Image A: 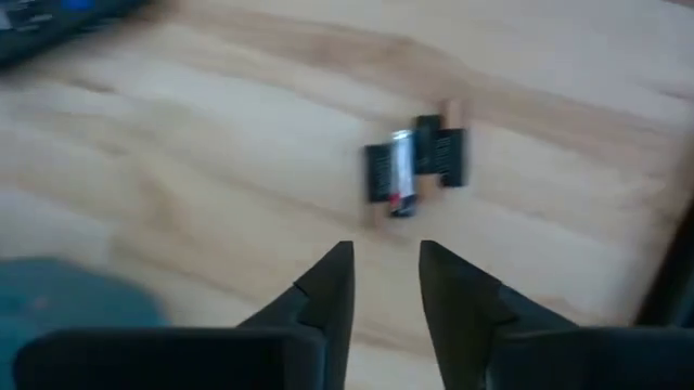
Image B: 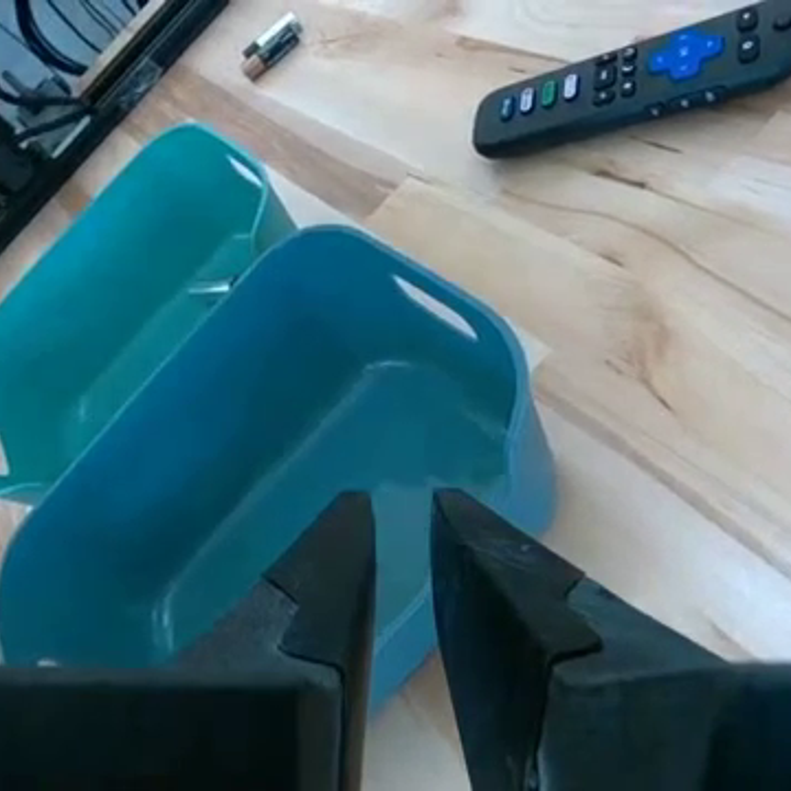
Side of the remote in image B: right.
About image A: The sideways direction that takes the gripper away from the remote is right.
